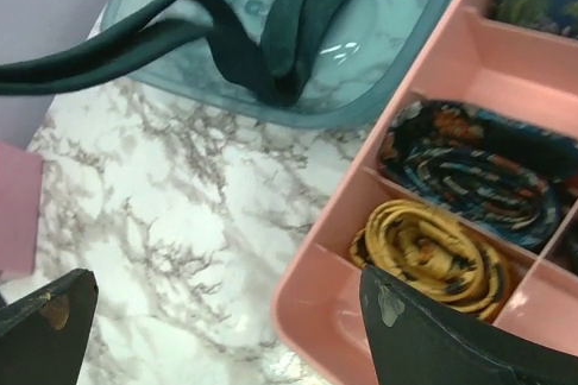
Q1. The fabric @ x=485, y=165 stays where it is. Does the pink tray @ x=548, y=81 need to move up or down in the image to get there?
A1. down

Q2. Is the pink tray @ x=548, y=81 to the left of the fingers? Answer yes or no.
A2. No.

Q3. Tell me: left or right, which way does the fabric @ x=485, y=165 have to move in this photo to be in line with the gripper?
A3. left

